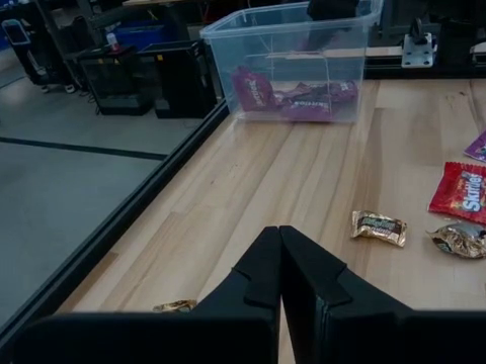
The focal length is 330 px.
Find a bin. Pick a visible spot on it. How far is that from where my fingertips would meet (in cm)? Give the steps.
Where the fingertips would meet: at (275, 242), depth ≈ 11.0 cm
Bin: at (289, 57), depth ≈ 46.0 cm
Forward = object depth − fingertip depth = 46.0 − 11.0 = 35.0 cm
Right of the fingertips ≈ 5.2 cm
Down from the fingertips ≈ -19.9 cm
Total distance = √(forward² + right² + down²) = √(35.0² + 5.2² + (-19.9)²) = 40.6 cm
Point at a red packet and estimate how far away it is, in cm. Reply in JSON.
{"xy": [478, 188], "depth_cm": 33.6}
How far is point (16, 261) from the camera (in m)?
1.67
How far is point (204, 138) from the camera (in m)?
0.54
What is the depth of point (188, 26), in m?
3.54
